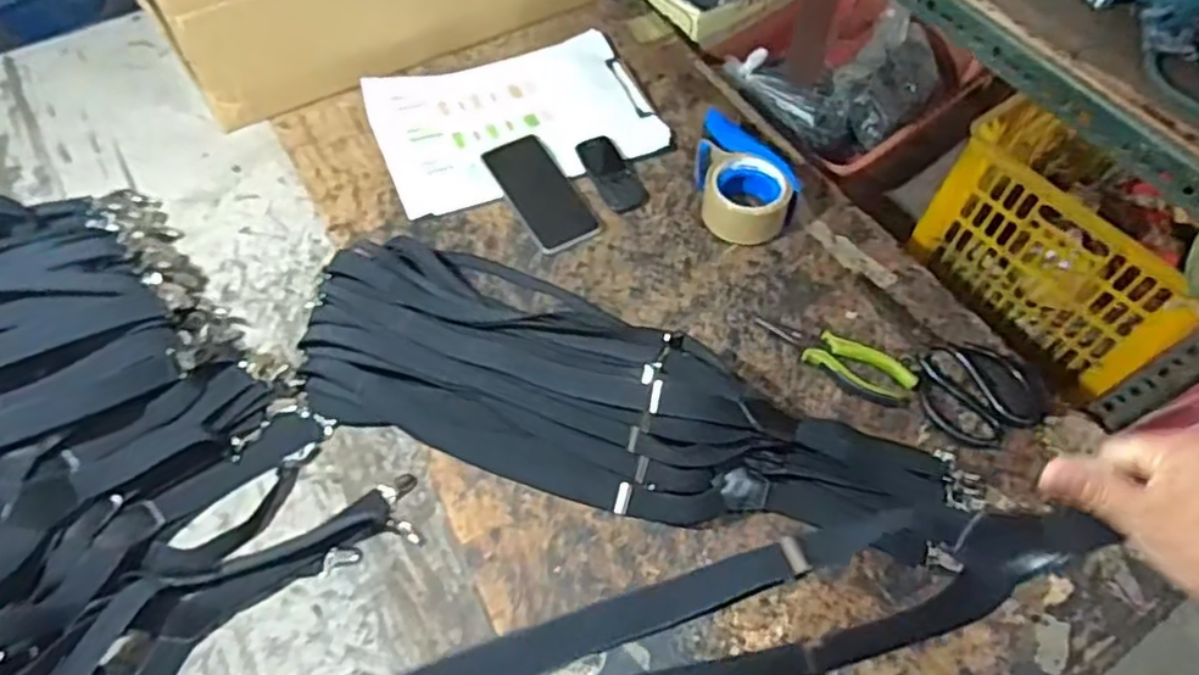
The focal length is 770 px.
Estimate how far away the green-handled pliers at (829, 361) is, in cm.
77.9
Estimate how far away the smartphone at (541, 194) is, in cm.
90.6
